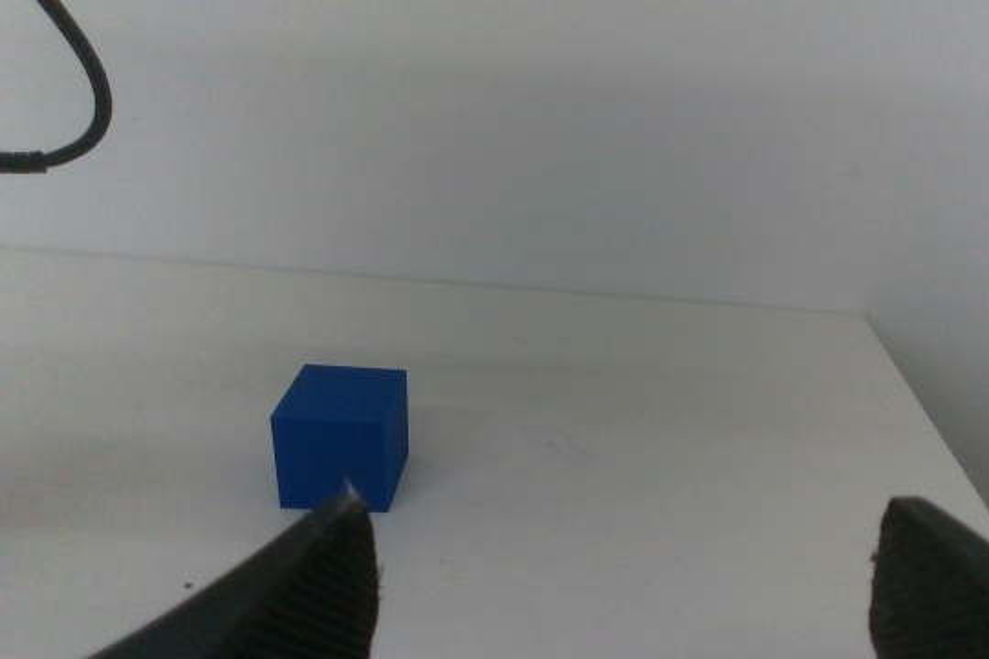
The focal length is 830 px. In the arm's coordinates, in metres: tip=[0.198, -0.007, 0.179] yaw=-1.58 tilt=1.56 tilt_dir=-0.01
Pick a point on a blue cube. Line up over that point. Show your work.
Blue cube: pixel (343, 434)
Going straight down, the gripper lands: below the picture
Error right in the picture ≈ -0.110 m
Error up in the picture ≈ 0.229 m
Picture right, in the arm's axes = (cos(yaw), sin(yaw)) = (cos(-1.58), sin(-1.58)) = (-0.009, -1.000)
Picture up, in the arm's axes = (-sin(yaw), cos(yaw)) = (1.000, -0.009)
Move = error right · picture right + error up · picture up = -0.110 · (-0.009, -1.000) + 0.229 · (1.000, -0.009) = (0.230, 0.108) m
Goal = tip + move = (0.198, -0.007) + (0.230, 0.108) = (0.428, 0.101) m
Distance to move = √(0.230² + 0.108²) = 0.254 m
Lined up to begin with (within 0.02 m)? 0.254 ≥ 0.02, so no
